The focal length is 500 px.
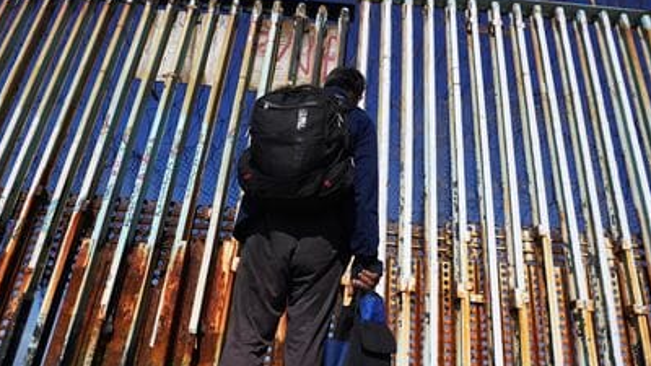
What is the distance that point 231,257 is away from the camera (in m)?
3.94

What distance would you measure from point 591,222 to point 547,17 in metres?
2.39

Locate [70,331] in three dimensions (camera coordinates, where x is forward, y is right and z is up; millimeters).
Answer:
(3569, -1921, -1115)

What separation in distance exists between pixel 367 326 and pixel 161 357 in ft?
6.95

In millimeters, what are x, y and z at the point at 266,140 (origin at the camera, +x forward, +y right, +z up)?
(2186, -268, 187)

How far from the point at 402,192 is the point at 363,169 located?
2006 millimetres

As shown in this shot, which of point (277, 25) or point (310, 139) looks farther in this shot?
point (277, 25)

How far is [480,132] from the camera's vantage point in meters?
4.56

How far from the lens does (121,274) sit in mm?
3813

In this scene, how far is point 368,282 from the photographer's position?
2.19 meters

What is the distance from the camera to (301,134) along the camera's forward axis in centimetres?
212

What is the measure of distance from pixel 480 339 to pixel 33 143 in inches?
168

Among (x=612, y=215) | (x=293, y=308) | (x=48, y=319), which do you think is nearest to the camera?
(x=293, y=308)

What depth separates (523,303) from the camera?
3908 millimetres

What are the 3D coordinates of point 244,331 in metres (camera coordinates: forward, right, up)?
(2.05, -0.34, -0.62)

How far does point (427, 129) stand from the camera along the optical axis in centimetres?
450

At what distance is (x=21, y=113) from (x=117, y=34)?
120cm

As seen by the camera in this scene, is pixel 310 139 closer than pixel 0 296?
Yes

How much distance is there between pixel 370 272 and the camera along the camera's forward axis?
7.14 ft

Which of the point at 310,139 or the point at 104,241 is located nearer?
the point at 310,139

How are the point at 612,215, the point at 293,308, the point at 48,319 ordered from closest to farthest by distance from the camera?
the point at 293,308 < the point at 48,319 < the point at 612,215

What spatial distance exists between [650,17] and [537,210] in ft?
9.35

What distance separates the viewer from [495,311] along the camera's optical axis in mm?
3825
